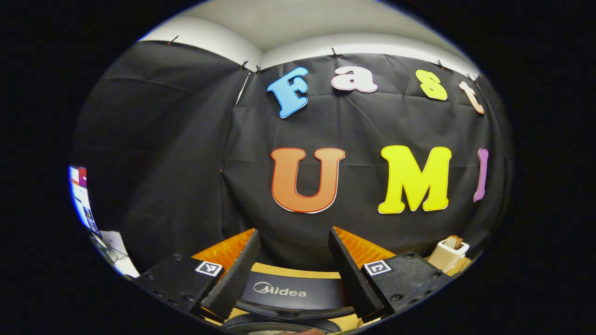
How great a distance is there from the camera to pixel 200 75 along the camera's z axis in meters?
0.526

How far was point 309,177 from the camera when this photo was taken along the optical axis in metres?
0.559

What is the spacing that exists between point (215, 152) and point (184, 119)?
0.257m

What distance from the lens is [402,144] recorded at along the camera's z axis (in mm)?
446

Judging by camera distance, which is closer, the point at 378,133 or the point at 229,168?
the point at 378,133

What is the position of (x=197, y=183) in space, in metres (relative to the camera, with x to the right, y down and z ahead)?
(-0.462, 0.074, 0.575)

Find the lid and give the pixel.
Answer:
[288, 291]

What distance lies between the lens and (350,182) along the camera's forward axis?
51.3 centimetres

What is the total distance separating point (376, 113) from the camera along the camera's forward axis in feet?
1.631

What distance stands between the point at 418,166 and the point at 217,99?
1.005 metres

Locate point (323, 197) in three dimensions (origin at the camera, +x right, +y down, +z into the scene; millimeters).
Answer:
(98, 116, 528)

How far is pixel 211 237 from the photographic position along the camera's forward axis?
57.9cm

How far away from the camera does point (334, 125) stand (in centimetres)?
57.4

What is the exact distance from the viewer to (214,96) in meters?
0.625

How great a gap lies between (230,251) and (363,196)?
1.616 ft

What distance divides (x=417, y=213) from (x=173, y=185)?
3.316 ft

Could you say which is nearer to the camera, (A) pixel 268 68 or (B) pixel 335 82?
(B) pixel 335 82

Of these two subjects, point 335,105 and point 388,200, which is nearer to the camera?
point 388,200
